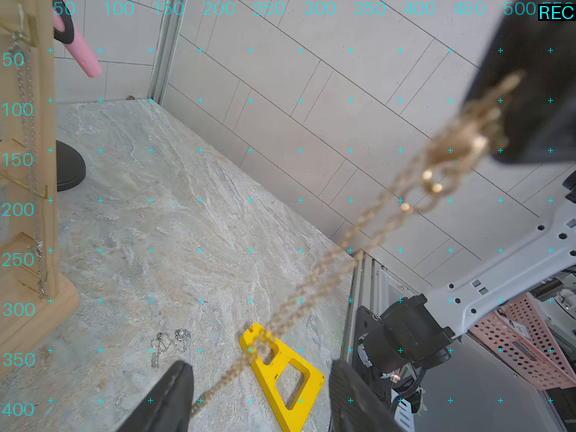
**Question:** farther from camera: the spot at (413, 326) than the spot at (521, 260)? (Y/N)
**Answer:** Y

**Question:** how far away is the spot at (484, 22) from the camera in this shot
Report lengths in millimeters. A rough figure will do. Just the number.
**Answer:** 495

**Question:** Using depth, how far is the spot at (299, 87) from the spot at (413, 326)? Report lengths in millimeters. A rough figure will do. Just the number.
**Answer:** 513

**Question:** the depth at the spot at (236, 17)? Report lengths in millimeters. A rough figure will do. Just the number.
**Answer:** 589

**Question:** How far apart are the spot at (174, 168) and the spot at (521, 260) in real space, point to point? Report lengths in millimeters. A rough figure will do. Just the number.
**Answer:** 574

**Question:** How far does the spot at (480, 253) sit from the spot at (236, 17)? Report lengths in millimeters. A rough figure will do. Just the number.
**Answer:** 764

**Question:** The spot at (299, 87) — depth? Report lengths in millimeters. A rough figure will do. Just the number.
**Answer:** 613

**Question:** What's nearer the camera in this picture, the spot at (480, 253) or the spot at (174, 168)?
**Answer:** spot at (174, 168)

